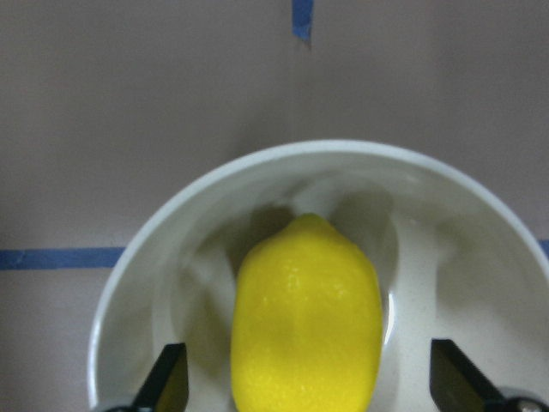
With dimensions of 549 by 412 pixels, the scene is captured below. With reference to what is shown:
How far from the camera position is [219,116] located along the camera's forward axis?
182mm

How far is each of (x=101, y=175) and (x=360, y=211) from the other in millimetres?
120

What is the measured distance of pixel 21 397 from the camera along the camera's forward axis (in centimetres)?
20.1

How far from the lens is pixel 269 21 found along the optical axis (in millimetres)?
177

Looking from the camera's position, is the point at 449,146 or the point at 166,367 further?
the point at 449,146

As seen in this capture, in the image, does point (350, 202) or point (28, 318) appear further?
point (28, 318)

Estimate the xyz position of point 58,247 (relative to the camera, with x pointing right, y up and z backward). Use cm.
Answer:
(-10.4, -2.0, -19.1)

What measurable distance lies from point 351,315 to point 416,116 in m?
0.098

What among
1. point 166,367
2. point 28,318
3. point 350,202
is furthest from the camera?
point 28,318

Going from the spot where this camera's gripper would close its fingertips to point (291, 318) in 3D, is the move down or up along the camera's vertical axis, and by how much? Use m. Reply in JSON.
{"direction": "up", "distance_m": 0.020}

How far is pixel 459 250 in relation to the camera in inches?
6.42

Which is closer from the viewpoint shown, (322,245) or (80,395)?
(322,245)

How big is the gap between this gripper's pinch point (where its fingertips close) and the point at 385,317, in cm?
5.2

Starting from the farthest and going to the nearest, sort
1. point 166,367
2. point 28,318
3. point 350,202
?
1. point 28,318
2. point 350,202
3. point 166,367

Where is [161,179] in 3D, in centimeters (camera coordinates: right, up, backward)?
(-5.4, 1.2, -18.6)

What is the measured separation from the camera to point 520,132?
0.181 m

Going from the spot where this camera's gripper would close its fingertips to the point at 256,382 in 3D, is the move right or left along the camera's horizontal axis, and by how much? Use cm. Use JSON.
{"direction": "left", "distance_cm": 1.8}

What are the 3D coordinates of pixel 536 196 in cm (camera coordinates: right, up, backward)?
(12.1, 0.4, -18.5)

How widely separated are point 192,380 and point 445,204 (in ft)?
0.414

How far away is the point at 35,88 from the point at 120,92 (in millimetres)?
39

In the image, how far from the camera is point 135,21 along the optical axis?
0.177 metres

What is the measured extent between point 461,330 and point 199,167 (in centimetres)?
13.7

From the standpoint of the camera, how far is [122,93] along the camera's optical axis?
0.182m

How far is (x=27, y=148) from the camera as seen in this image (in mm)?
185

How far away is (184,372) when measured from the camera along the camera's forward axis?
0.141 metres

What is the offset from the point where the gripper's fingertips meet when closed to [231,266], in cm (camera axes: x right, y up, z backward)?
(-3.2, 3.0, -2.2)

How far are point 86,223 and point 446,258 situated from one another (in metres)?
0.166
